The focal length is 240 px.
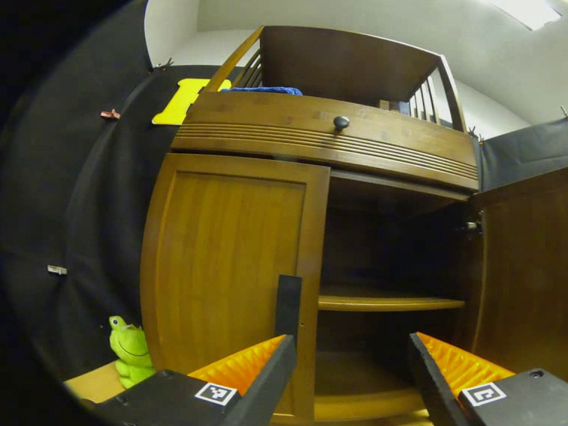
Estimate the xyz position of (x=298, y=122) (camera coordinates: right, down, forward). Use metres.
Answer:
(0.017, -0.172, 0.381)

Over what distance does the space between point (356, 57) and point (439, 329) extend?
0.957 meters

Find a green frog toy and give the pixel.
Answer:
(129, 341)

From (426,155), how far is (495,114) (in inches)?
87.71

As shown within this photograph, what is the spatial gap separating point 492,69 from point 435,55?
181.6 centimetres

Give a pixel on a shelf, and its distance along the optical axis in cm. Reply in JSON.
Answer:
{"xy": [391, 303], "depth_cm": 31.5}

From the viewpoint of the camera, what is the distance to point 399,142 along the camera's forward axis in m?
0.366

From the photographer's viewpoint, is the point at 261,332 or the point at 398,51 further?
the point at 398,51

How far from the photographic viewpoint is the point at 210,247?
33.4 centimetres

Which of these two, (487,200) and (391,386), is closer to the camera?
(487,200)

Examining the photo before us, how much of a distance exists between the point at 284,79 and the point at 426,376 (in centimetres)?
103.2

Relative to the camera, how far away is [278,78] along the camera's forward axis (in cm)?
83.1

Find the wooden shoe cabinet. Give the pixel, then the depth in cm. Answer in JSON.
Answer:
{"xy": [323, 136], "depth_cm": 37.1}

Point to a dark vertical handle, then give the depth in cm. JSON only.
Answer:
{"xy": [288, 305], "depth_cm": 28.8}

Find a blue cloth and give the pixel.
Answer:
(264, 89)

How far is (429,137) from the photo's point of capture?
369 mm

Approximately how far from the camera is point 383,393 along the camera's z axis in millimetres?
370

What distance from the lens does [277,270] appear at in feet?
1.063

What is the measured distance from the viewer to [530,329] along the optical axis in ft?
0.533

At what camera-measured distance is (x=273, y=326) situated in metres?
0.306

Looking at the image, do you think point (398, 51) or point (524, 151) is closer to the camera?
point (398, 51)

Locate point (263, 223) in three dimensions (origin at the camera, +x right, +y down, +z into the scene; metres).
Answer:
(-0.030, 0.016, 0.339)
